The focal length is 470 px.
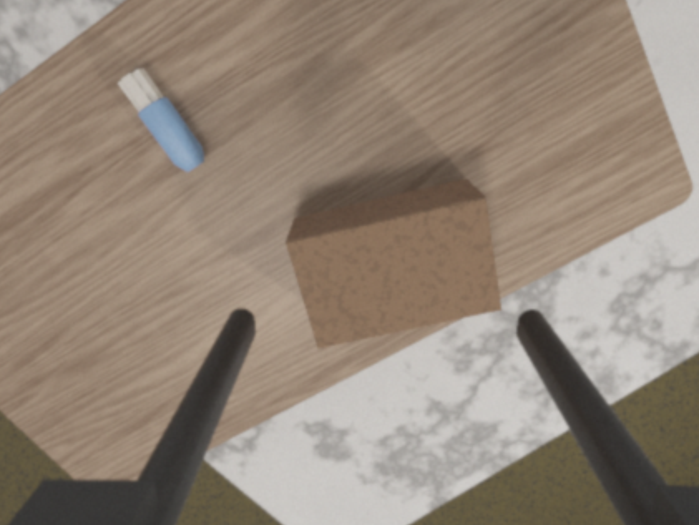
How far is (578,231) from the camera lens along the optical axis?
0.806 feet

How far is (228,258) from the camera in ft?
0.83

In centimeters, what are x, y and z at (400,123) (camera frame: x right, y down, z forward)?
(2.5, -6.8, 22.4)

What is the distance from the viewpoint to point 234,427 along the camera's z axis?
0.971ft

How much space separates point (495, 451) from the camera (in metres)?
0.30

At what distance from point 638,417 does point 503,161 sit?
1117 millimetres

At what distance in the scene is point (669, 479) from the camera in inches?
45.67

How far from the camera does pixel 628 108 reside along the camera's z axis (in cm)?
22.1

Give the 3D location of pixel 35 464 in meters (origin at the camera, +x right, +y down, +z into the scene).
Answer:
(-0.739, 0.473, 1.139)

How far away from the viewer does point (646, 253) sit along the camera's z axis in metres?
0.25

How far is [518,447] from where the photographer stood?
0.993ft

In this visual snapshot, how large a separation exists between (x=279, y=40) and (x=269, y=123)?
1.48 inches
